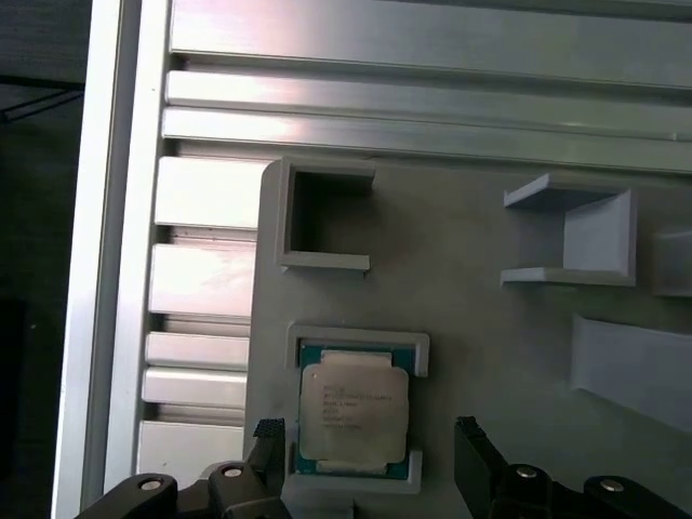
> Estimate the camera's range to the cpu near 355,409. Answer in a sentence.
The range from the camera to the cpu near 355,409 is 17.0 cm.
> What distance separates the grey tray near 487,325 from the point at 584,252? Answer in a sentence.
From the grey tray near 487,325 to the point at 584,252 it is 4.9 cm.
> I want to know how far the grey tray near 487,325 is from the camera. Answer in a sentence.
From where the picture was taken, the grey tray near 487,325 is about 18.7 cm away.
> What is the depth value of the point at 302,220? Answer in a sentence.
From the viewpoint of this photo, the point at 302,220 is 17.7 cm away.
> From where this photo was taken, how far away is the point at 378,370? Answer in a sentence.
From the viewpoint of this photo, the point at 378,370 is 17.1 cm away.
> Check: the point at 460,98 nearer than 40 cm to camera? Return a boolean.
True
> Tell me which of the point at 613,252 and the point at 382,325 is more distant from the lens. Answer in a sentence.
Between the point at 613,252 and the point at 382,325, the one lying at greater depth is the point at 382,325.
